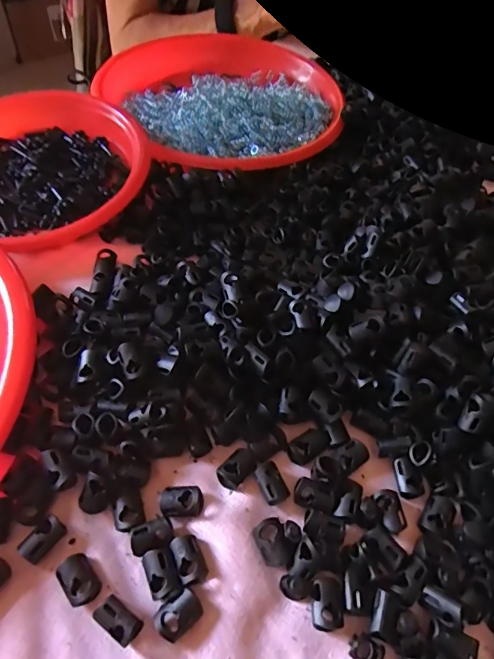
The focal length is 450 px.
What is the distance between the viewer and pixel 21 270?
0.928 feet

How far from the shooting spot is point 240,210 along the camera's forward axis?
340mm

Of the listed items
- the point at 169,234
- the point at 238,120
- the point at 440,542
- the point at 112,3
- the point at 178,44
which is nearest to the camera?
the point at 440,542

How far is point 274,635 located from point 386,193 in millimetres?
302

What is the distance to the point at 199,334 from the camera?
0.256 m

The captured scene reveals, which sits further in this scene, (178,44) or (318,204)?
(178,44)

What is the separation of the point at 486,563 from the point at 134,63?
0.476 m

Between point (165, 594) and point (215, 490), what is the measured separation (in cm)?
5.1

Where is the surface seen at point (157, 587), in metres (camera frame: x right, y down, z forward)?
(-0.040, 0.114, 0.200)

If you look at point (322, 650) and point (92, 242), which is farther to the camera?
point (92, 242)

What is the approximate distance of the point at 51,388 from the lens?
0.837 feet

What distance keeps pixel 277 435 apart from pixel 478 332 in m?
0.133

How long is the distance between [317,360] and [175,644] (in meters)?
0.147

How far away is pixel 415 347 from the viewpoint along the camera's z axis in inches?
9.94

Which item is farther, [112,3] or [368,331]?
[112,3]

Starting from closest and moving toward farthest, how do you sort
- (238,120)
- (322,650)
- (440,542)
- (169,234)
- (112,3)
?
(322,650)
(440,542)
(169,234)
(238,120)
(112,3)

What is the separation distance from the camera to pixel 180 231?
1.058 feet

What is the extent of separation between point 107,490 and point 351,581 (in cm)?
12.1

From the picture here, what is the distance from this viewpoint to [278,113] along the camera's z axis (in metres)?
0.396

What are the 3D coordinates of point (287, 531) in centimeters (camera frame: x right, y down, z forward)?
(1.9, 9.5, 21.3)

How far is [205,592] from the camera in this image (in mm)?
205

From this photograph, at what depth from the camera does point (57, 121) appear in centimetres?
38.2

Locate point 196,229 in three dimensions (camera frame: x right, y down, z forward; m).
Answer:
(-0.037, -0.073, 0.328)
